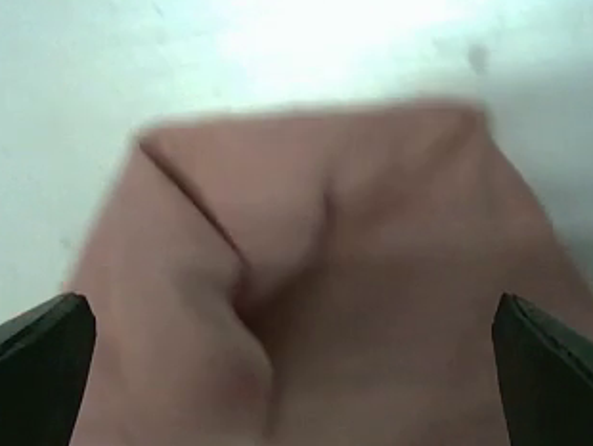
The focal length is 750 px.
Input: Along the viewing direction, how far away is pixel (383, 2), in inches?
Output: 7.2 in
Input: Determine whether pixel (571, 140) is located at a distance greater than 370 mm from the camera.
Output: no
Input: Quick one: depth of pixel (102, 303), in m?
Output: 0.210 m
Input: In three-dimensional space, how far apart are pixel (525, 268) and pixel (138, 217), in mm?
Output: 102 mm
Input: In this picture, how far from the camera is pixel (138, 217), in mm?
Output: 203 mm
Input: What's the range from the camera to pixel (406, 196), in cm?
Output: 19.0 cm
